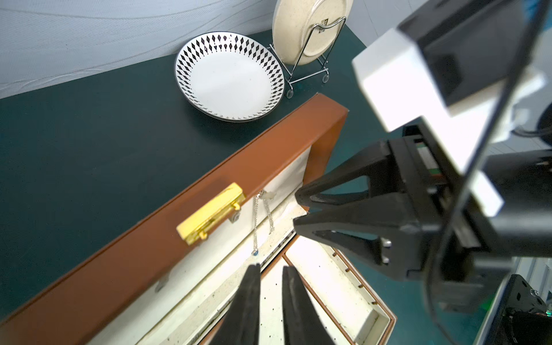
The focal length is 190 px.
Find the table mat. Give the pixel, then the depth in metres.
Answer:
[89,134], 0.304 metres

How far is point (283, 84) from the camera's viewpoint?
1.270 feet

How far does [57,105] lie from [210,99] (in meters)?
0.238

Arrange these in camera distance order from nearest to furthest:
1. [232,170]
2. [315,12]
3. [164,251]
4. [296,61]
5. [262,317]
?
[164,251]
[232,170]
[262,317]
[315,12]
[296,61]

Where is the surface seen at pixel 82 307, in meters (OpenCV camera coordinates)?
(-0.075, 0.052, 0.075)

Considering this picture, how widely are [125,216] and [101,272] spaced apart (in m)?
0.239

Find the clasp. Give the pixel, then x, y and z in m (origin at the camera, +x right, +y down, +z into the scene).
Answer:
(210,213), at (-0.029, 0.021, 0.090)

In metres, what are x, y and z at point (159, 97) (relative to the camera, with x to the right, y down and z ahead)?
(-0.209, -0.119, 0.355)

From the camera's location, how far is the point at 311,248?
0.876ft

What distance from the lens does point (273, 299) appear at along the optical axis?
0.226 metres

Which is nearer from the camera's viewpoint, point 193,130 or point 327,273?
point 327,273

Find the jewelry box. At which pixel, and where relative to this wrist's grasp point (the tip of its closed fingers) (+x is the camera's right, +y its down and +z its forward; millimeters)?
[134, 262], offset (-60, -11, -11)

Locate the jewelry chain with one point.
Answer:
(255,215)

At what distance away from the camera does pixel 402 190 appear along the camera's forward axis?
0.123 metres

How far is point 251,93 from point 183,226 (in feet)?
1.170

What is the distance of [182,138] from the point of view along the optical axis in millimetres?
336

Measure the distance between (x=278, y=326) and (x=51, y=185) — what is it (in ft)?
1.148

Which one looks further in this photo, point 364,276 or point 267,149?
point 364,276

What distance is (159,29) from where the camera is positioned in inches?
14.38

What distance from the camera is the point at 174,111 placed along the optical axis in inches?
13.85

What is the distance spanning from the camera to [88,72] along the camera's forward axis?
0.338 metres

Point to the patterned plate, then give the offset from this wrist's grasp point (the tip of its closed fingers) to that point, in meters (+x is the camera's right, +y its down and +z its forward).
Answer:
[230,78], offset (-0.088, -0.223, 0.308)
